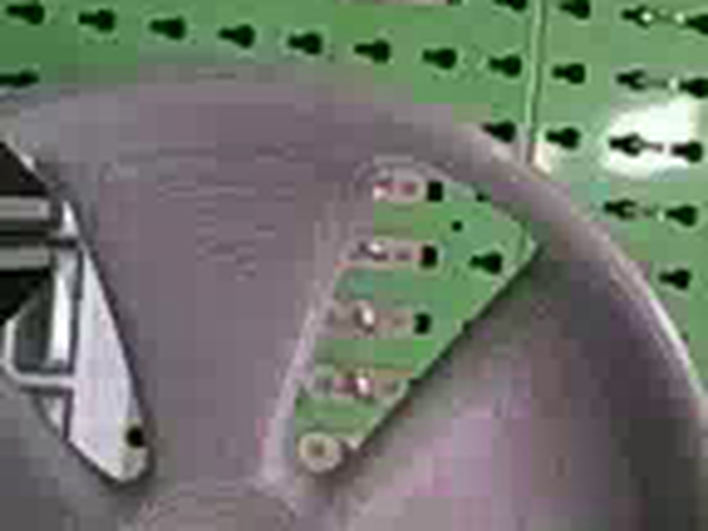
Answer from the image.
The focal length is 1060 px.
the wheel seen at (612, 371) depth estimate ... 31.0 centimetres
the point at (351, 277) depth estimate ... 79.9 centimetres
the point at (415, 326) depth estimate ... 80.5 centimetres
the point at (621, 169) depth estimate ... 79.8 centimetres
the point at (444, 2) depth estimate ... 78.8 centimetres
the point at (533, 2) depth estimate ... 78.9 centimetres
